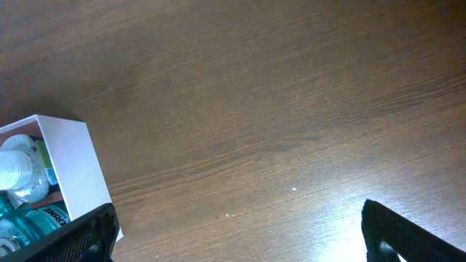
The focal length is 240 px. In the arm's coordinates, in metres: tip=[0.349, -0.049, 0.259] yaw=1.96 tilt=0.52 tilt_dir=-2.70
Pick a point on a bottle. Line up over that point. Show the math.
Bottle: pixel (26, 172)
Going straight down, the gripper lands at: (237, 169)
Gap right in the image ≈ -0.232 m
Gap up in the image ≈ 0.003 m
Image right, in the arm's axes = (cos(yaw), sin(yaw)) = (cos(1.96), sin(1.96)) = (-0.379, 0.925)
Image up, in the arm's axes = (-sin(yaw), cos(yaw)) = (-0.925, -0.379)
Move = gap right · image right + gap up · image up = -0.232 · (-0.379, 0.925) + 0.003 · (-0.925, -0.379) = (0.085, -0.216) m
Goal = tip + move = (0.349, -0.049) + (0.085, -0.216) = (0.434, -0.265) m
Length of the move = √(0.085² + (-0.216)²) = 0.232 m
Lined up to begin with (within 0.02 m)? 0.232 ≥ 0.02, so no
